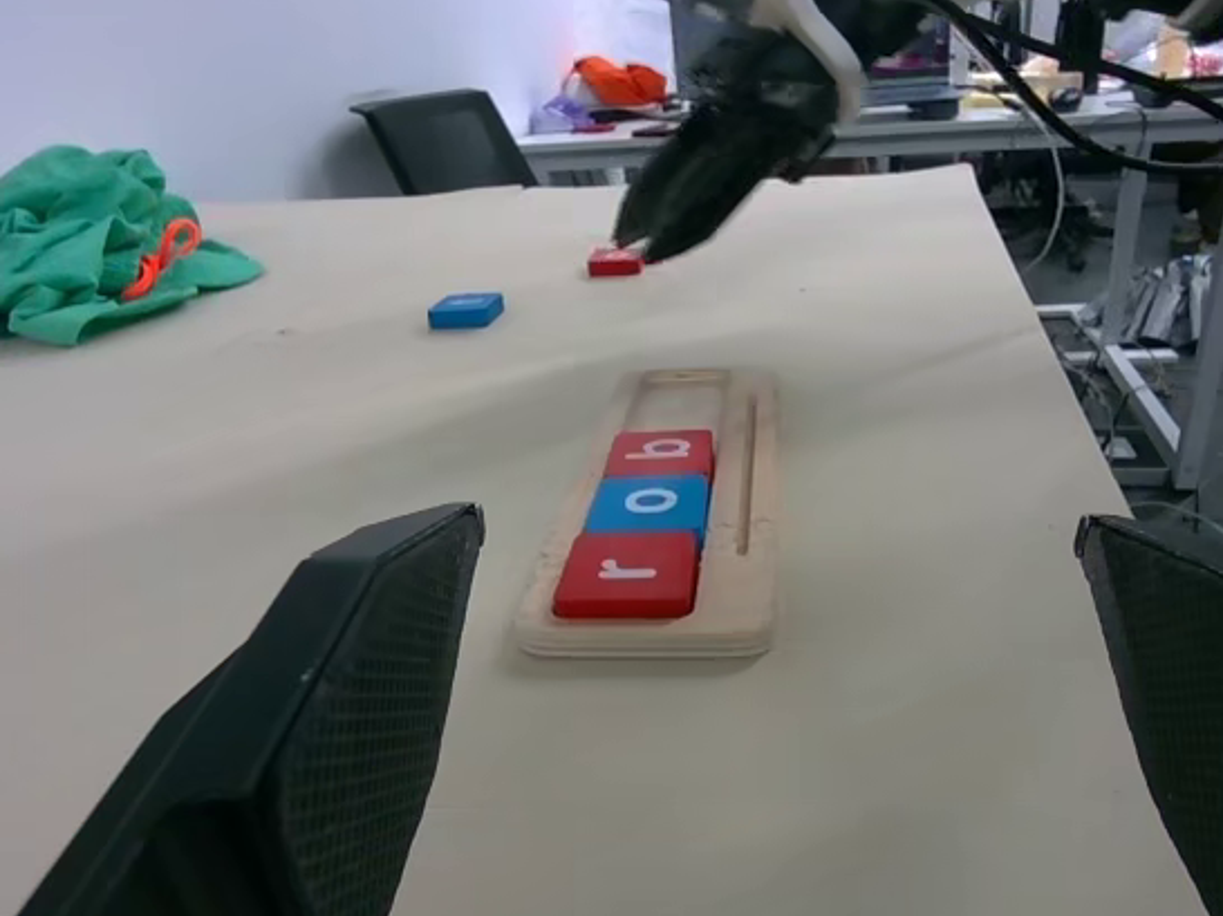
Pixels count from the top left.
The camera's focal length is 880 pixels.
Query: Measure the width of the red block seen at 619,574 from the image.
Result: around 3 cm
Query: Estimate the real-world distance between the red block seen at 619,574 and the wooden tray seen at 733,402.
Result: around 11 cm
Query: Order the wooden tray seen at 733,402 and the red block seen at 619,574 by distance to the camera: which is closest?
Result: the red block
